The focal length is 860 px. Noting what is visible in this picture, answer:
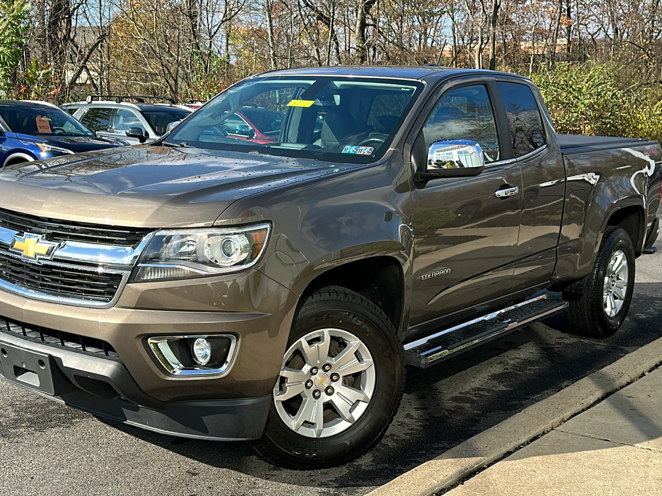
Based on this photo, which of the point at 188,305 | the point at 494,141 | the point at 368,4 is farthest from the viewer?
the point at 368,4

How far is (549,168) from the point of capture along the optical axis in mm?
5650

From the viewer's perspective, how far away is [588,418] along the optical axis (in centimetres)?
464

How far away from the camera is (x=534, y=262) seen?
18.3 ft

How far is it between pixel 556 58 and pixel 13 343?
5088cm

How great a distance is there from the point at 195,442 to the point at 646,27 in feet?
136

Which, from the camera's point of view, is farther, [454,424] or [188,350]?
[454,424]

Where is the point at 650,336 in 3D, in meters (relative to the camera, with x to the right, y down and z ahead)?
(2.54, 0.70, 6.88)

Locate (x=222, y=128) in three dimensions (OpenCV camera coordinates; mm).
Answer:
(-663, -730, 5251)

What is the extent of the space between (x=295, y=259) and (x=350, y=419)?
88cm

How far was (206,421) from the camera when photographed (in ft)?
11.8

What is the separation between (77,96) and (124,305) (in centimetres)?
2341

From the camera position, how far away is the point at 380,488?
3.69 m

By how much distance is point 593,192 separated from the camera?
618 cm

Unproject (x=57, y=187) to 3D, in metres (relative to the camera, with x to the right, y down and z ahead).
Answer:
(-1.23, -0.27, 3.84)

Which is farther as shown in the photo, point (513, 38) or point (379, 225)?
point (513, 38)

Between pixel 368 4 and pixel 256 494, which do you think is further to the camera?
pixel 368 4

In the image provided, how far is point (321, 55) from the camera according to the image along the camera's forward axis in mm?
30170

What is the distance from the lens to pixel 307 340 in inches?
152

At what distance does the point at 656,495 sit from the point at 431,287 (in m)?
1.50

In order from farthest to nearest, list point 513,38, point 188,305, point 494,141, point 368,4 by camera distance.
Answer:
point 513,38 → point 368,4 → point 494,141 → point 188,305

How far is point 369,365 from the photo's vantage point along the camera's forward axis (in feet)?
13.4

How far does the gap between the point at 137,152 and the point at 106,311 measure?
152 cm
